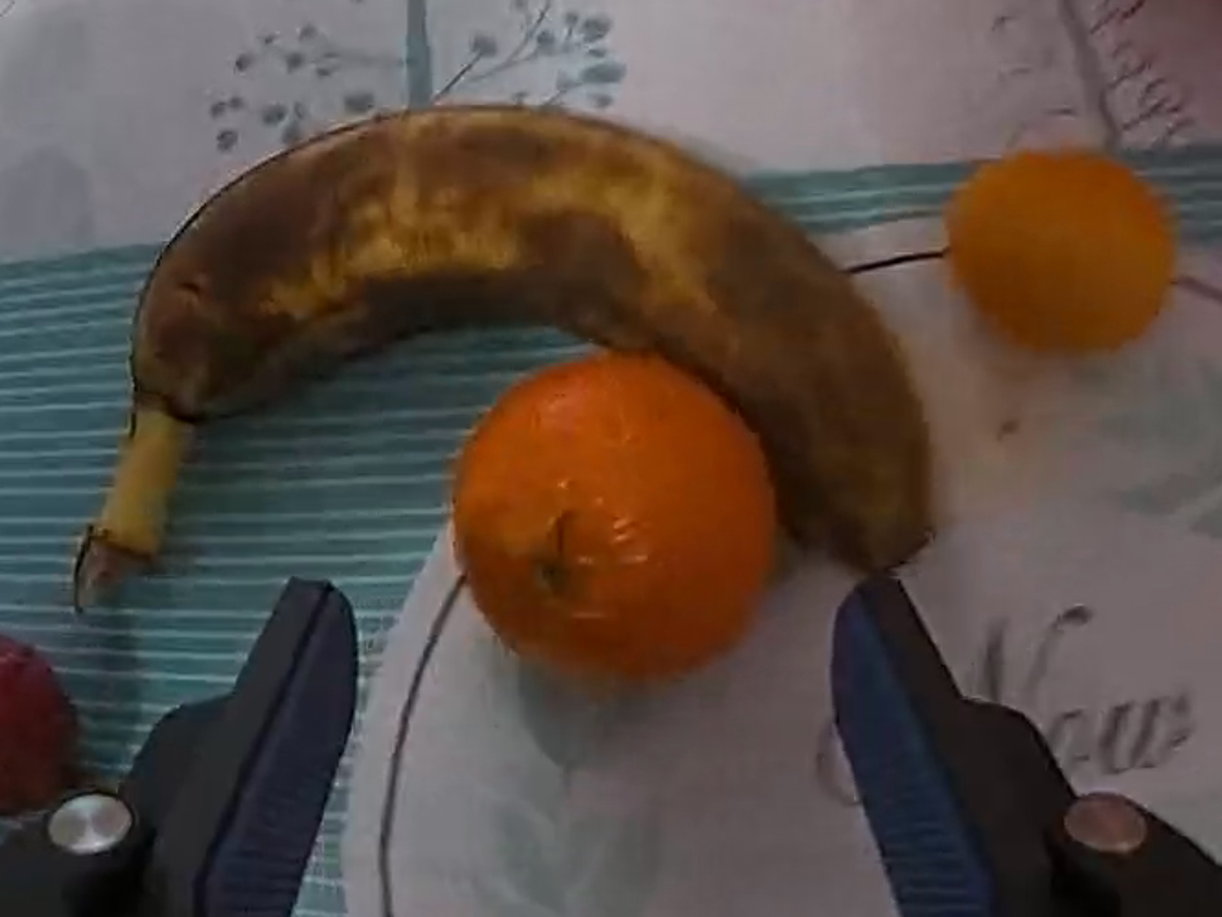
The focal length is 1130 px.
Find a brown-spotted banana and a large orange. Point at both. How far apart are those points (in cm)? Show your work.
Brown-spotted banana: at (518, 225), depth: about 16.7 cm
Large orange: at (610, 520), depth: about 13.6 cm
Offset across the image: about 4.0 cm
Depth offset = 16.7 - 13.6 = 3.1 cm
Total distance = sqrt(offset across the image^2 + depth offset^2) = sqrt(4.0^2 + 3.1^2) = 5.1 cm
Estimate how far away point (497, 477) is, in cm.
14.3
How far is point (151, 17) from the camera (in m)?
0.235
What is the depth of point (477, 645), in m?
0.171
